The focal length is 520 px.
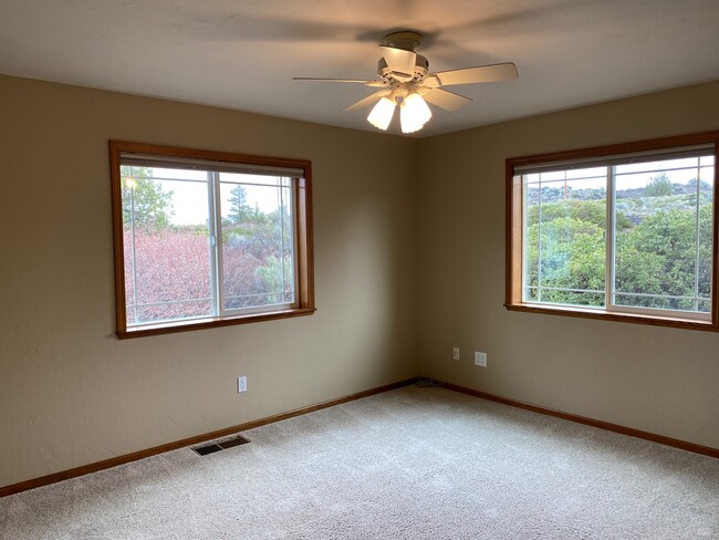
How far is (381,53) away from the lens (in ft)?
8.59

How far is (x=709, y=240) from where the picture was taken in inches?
129

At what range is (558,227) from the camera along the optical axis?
4.06 meters

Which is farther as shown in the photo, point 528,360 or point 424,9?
point 528,360

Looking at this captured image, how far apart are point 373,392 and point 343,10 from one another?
3.35 m

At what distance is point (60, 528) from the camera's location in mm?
2553

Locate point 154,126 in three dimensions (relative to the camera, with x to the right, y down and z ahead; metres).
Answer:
(-1.33, -0.93, 3.35)

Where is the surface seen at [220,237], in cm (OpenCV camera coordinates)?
(-101, -24, 376)

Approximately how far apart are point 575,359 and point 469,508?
1708 mm

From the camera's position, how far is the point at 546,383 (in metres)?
4.09

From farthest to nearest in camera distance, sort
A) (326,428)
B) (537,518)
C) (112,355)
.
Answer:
(326,428) → (112,355) → (537,518)

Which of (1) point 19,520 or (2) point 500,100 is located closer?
(1) point 19,520

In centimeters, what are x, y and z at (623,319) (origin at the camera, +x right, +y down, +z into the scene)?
(185, 34, 361)

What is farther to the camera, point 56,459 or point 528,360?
point 528,360

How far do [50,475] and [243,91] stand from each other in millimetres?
2566

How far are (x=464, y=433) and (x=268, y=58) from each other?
110 inches

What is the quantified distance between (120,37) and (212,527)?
7.73 ft

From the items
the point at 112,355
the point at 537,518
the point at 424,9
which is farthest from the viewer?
the point at 112,355

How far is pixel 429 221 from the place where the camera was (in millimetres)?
4902

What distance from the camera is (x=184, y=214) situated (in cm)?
361

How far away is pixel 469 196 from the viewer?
14.9 feet

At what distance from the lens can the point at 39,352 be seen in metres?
2.97

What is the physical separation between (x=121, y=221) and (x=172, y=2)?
163 centimetres
